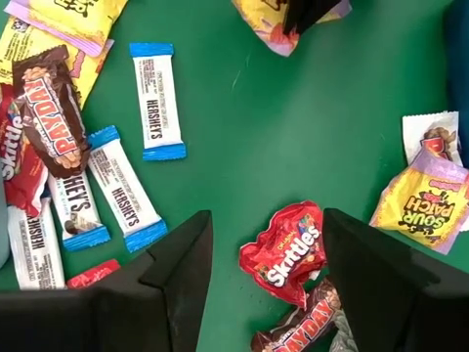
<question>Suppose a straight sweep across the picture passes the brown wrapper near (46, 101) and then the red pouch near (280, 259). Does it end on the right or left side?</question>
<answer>right</answer>
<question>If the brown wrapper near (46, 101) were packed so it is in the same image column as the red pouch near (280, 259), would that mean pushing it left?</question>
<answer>no</answer>
